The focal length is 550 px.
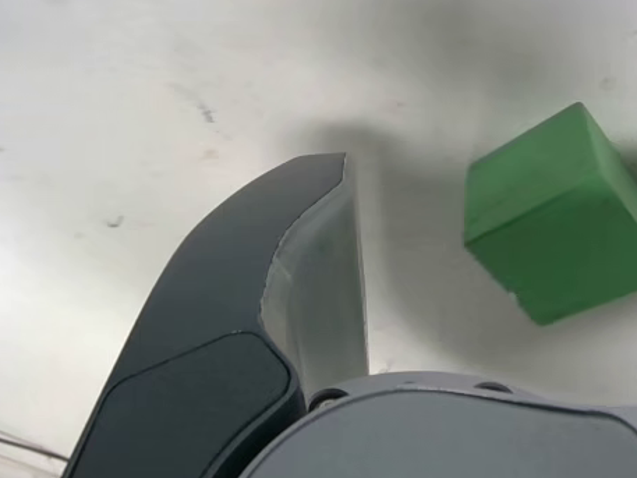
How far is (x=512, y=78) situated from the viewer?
6.01 inches

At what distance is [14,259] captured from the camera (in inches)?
10.55

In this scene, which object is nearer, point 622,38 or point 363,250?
point 622,38

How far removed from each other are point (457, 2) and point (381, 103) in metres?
0.038

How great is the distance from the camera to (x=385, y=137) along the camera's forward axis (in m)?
0.176

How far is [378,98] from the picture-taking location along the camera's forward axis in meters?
0.168

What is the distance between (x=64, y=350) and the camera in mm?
312

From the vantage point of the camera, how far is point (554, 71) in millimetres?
148

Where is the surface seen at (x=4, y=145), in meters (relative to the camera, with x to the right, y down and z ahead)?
(-0.125, -0.037, 0.220)

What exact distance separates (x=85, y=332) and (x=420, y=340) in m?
0.176

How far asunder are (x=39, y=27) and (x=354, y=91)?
10.8cm

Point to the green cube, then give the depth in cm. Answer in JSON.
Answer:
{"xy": [565, 215], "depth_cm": 13.4}

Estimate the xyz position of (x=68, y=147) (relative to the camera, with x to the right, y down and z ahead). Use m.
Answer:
(-0.096, -0.036, 0.212)

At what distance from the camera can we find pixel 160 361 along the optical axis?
7.5cm

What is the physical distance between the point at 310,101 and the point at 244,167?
0.128 ft

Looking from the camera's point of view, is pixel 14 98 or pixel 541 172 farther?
pixel 14 98

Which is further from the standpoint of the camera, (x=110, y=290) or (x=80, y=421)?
(x=80, y=421)

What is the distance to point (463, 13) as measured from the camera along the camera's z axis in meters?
0.145
